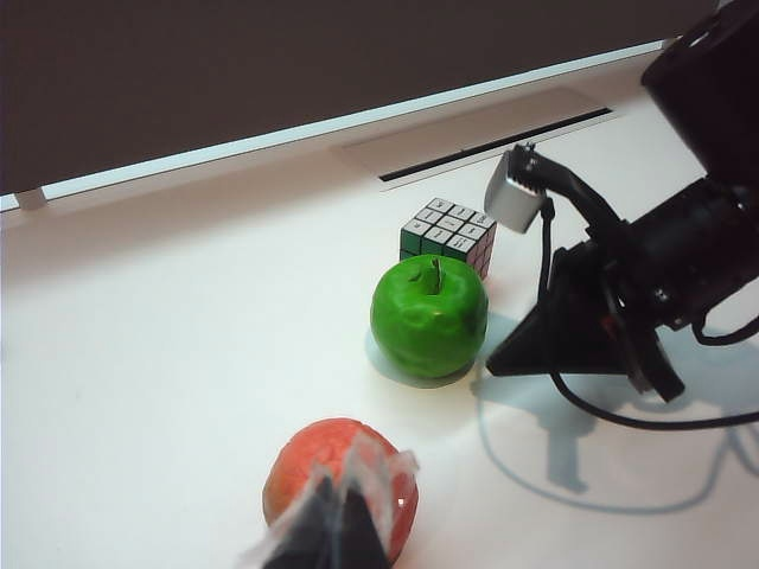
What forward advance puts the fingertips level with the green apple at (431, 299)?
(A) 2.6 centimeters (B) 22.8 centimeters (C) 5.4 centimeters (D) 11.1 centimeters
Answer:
(B)
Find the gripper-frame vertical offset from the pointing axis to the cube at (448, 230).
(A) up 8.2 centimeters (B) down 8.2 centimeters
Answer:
(B)
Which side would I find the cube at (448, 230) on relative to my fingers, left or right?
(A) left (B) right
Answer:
(B)
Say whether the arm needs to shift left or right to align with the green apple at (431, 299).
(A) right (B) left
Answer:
(A)
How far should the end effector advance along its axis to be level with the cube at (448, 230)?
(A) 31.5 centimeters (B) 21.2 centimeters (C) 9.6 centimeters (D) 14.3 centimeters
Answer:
(A)
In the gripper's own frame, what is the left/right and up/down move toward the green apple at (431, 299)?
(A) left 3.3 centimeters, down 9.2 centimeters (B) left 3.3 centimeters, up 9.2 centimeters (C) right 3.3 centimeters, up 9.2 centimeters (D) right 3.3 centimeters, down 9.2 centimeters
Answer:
(D)
